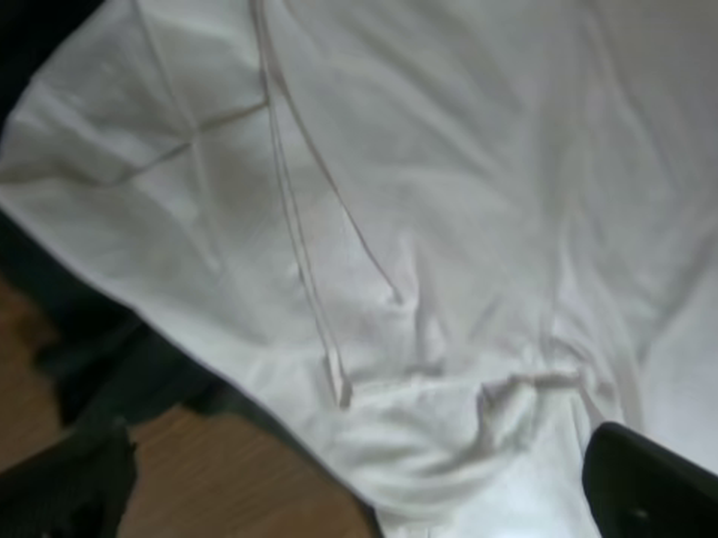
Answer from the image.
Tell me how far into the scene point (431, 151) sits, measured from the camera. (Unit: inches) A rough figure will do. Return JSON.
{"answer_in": 7}
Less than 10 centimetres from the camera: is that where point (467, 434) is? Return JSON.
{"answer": false}
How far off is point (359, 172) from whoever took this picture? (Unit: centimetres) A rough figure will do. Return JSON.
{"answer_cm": 17}
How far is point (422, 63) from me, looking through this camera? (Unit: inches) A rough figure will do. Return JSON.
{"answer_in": 6}
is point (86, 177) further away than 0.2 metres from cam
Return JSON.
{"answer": false}
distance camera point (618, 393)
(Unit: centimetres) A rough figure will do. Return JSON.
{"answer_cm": 21}
